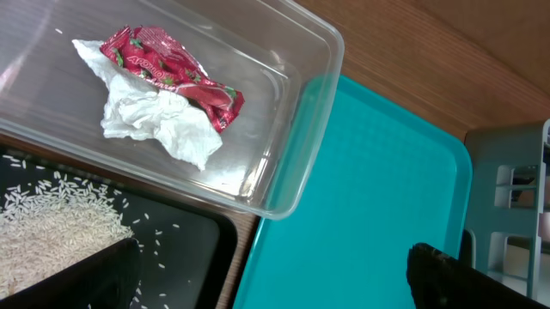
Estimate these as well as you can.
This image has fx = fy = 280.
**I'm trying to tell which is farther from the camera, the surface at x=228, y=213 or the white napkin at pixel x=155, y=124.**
the surface at x=228, y=213

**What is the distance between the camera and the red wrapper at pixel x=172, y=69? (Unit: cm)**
~26.4 centimetres

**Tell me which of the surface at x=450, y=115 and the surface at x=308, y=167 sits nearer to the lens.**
the surface at x=308, y=167

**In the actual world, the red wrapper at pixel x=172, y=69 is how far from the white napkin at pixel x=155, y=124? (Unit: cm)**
~5.5 centimetres

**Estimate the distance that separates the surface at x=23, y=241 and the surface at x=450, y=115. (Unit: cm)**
~56.9 centimetres

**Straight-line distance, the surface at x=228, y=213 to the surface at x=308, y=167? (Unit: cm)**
~12.2 centimetres

